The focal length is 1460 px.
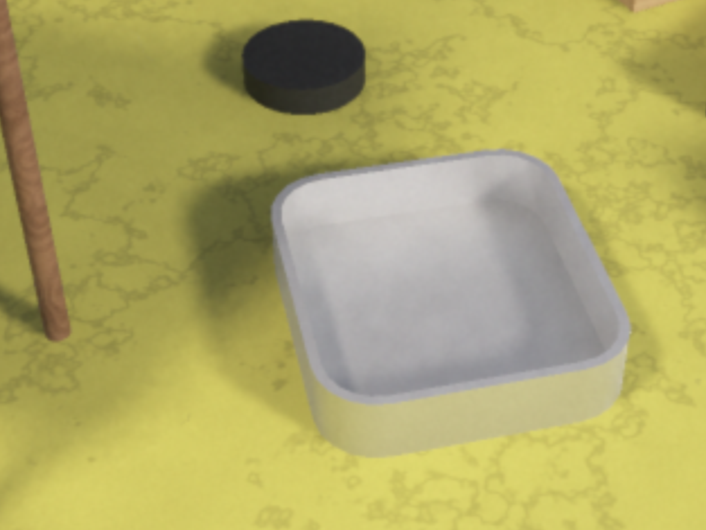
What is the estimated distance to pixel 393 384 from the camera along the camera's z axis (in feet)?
1.49

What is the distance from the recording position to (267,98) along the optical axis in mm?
561

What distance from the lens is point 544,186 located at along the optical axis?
50.0 centimetres

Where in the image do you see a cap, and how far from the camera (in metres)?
(303,66), 0.564 metres

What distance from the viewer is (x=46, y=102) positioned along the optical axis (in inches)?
22.41

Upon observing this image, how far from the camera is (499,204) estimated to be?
0.52 metres
